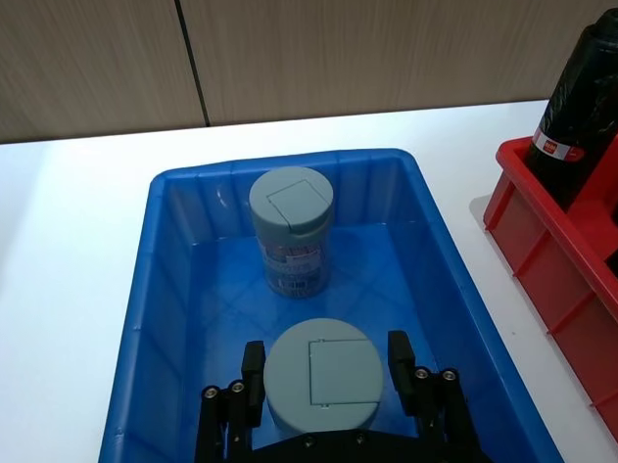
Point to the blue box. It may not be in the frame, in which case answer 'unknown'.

(167, 290)

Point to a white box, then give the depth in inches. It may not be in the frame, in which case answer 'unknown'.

unknown

